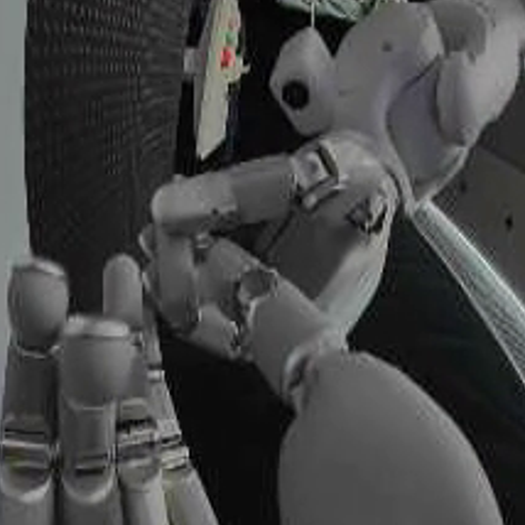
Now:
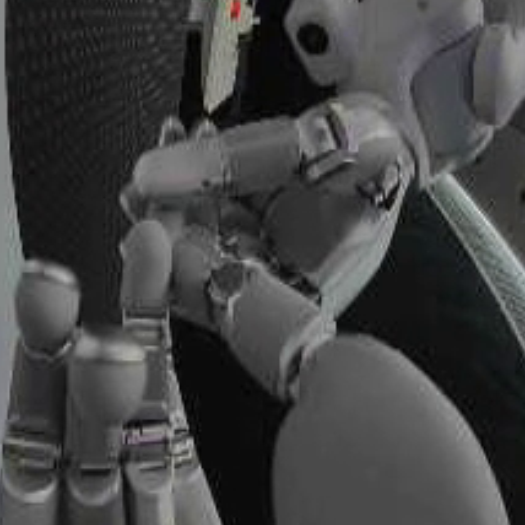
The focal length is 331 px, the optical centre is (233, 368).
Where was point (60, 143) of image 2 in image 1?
[69, 188]
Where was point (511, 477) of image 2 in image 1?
[511, 495]
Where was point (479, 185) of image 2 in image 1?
[462, 212]
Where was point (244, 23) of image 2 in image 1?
[233, 72]
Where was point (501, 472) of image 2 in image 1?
[501, 491]
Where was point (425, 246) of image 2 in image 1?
[415, 276]
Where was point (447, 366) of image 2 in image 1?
[442, 392]
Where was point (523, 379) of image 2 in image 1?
[518, 398]
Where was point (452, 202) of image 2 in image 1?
[437, 230]
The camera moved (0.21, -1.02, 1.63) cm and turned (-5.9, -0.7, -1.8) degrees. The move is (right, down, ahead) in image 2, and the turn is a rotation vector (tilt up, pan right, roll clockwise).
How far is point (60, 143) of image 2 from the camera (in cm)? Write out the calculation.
In image 1: (69, 188)
Lens distortion: too large to triangulate
Estimated depth ≈ 18.9 cm
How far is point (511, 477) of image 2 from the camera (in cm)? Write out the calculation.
In image 1: (511, 495)
Lens distortion: too large to triangulate
Estimated depth ≈ 89.1 cm
